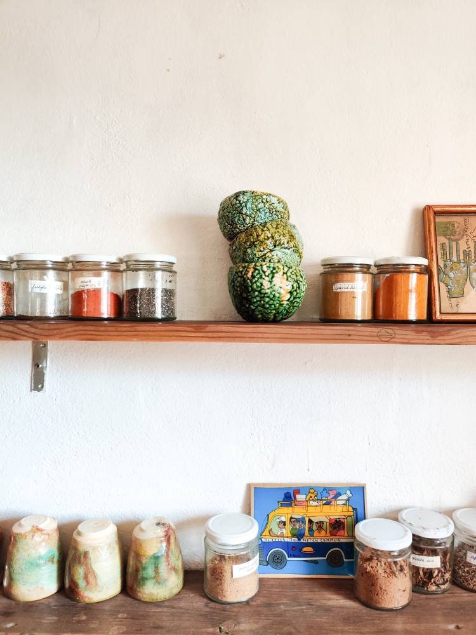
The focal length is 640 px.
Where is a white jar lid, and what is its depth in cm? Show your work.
Location: (426, 522)
Opposite edges: (398, 515), (454, 529)
Apparent size = √((454 - 398)² + (529 - 515)²) = 58 px
Physical size ≈ 7.2 cm
Depth = focal length × physical size / apparent size = 640 × 7.2 / 58 = 79.4 cm
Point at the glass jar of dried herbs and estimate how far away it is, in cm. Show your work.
Location: (429, 548)
Opposite edges: (424, 508), (435, 593)
Apparent size = √((435 - 424)² + (593 - 508)²) = 86 px
Physical size ≈ 10.6 cm
Depth = focal length × physical size / apparent size = 640 × 10.6 / 86 = 78.9 cm
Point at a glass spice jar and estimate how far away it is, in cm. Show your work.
Location: (231, 558)
Opposite edges: (230, 603), (231, 514)
Apparent size = √((231 - 230)² + (603 - 514)²) = 89 px
Physical size ≈ 10.9 cm
Depth = focal length × physical size / apparent size = 640 × 10.9 / 89 = 78.4 cm
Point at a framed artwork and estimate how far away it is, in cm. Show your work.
Location: (307, 528)
Opposite edges: (259, 533), (364, 517)
Apparent size = √((364 - 259)² + (533 - 517)²) = 106 px
Physical size ≈ 14.0 cm
Depth = focal length × physical size / apparent size = 640 × 14.0 / 106 = 84.5 cm
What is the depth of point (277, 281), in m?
0.732
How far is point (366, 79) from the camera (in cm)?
83.7
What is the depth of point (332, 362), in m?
0.854
